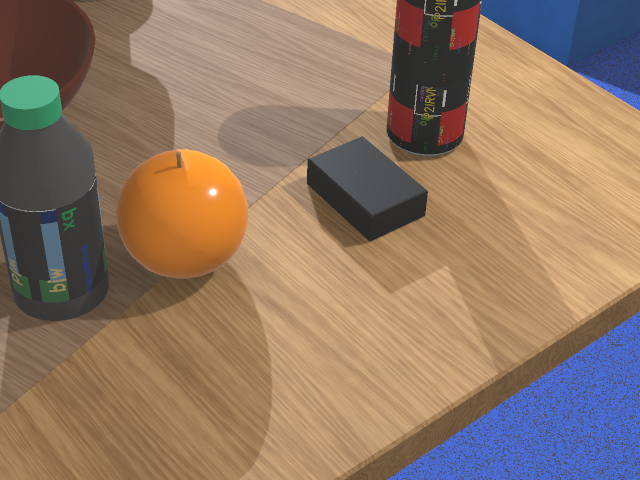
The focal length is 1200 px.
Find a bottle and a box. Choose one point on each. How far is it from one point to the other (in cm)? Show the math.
Bottle: pixel (49, 205), depth ≈ 62.7 cm
Box: pixel (366, 188), depth ≈ 74.5 cm
Difference in the image plane ≈ 17.1 cm
Depth difference = 74.5 − 62.7 = 11.8 cm
Total distance = √(difference in the image plane² + depth difference²) = √(17.1² + 11.8²) = 20.8 cm
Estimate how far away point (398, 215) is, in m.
0.743
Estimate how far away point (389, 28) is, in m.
0.925
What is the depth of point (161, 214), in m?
0.665
